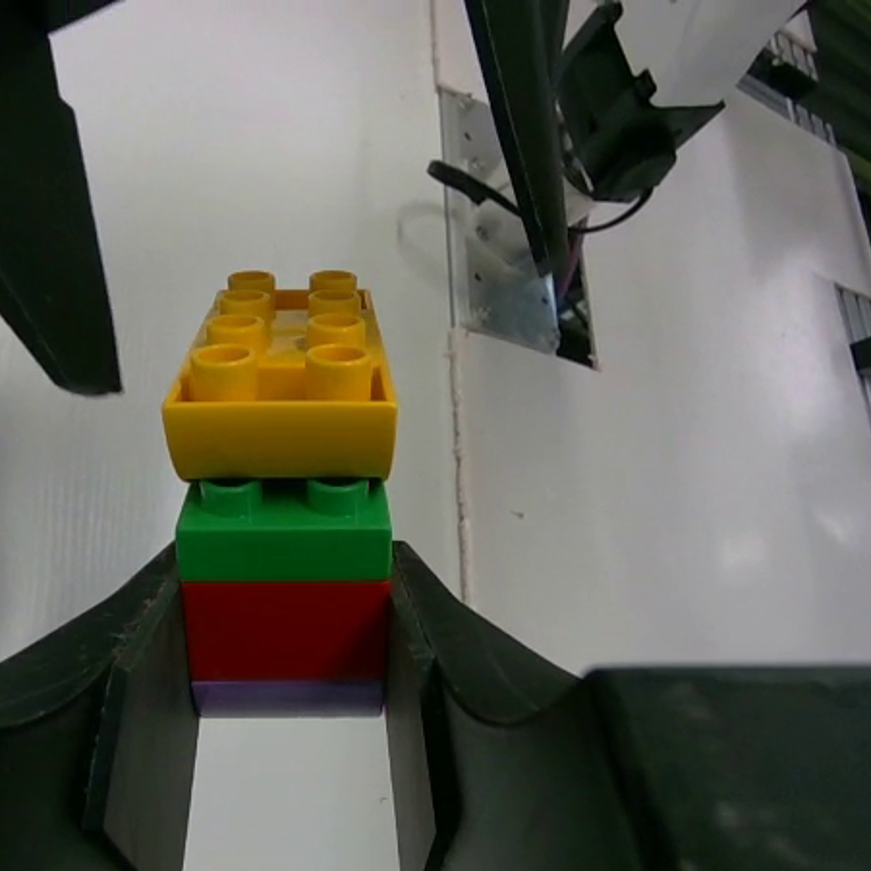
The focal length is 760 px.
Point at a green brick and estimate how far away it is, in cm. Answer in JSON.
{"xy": [246, 530], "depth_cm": 10.9}
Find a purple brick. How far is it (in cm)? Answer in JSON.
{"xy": [219, 700], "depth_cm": 12.4}
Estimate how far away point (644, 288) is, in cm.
60.9
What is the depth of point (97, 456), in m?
0.357
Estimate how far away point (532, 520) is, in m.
0.475
